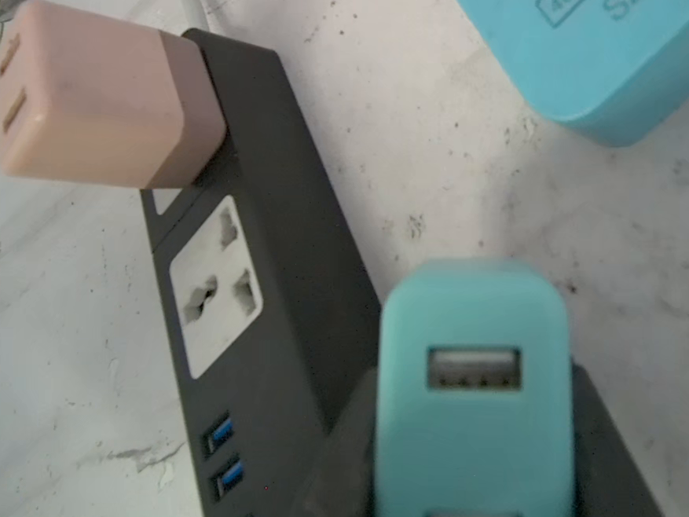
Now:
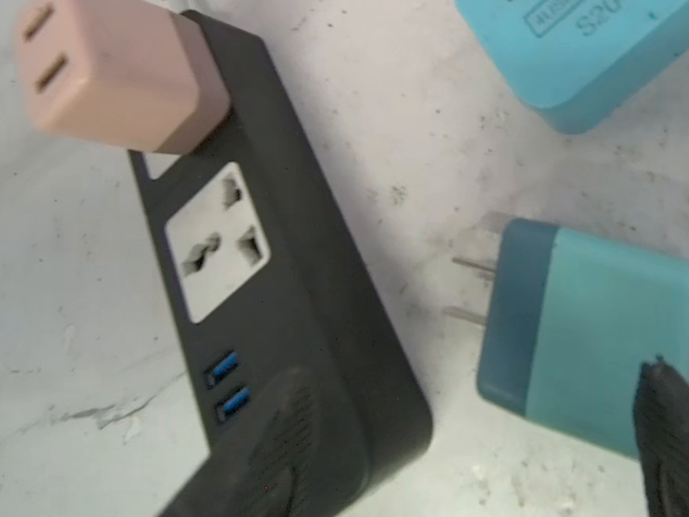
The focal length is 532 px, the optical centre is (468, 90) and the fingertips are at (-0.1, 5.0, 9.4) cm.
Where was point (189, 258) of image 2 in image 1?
[190, 303]
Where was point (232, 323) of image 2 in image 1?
[227, 381]
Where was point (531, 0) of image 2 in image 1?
out of view
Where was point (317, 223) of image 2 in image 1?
[327, 261]
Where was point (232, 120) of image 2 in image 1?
[227, 148]
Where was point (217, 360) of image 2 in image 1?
[215, 423]
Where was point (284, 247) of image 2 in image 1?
[278, 294]
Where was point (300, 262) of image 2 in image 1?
[295, 311]
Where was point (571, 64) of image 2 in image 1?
[599, 58]
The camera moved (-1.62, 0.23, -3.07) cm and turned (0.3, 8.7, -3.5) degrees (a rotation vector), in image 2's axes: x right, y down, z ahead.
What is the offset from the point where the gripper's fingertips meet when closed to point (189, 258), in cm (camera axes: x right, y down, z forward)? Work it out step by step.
In image 1: (190, 303)
Lens distortion: small
With the camera's turn undone = (190, 303) rotated by (-0.3, -8.7, 3.5) degrees = (62, 306)
Shift in x = 62 − 189 = -127 px
Pixels from centre = 62 − 468 = -406 px
Depth = (focal length × move right − pixels from centre × move ahead) ÷ shift = (532 × (-1.62) − (-406) × (-3.07)) ÷ (-127) = (-861.84 − 1246.42) ÷ (-127) = -2108.26 ÷ (-127) = 16.6 cm
Right of the camera ≈ -8.7 cm
Down from the camera ≈ 4.9 cm
Offset = (right, down, depth) − fingertips = (-8.7, 4.9, 16.6) − (-0.1, 5.0, 9.4) = (-8.6, -0.1, 7.2) cm
Between the fingers? no
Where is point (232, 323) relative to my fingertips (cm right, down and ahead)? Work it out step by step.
In image 1: (227, 381)
Lens distortion: small
With the camera's turn undone = (227, 381) rotated by (-0.3, -8.7, 3.5) degrees = (101, 392)
Shift in x = 101 − 232 = -131 px
Pixels from centre = 101 − 468 = -367 px
Depth = (focal length × move right − pixels from centre × move ahead) ÷ shift = (532 × (-1.62) − (-367) × (-3.07)) ÷ (-131) = (-861.84 − 1126.69) ÷ (-131) = -1988.53 ÷ (-131) = 15.2 cm
Right of the camera ≈ -6.8 cm
Down from the camera ≈ 6.2 cm
Offset = (right, down, depth) − fingertips = (-6.8, 6.2, 15.2) − (-0.1, 5.0, 9.4) = (-6.7, 1.2, 5.8) cm
Between the fingers? no
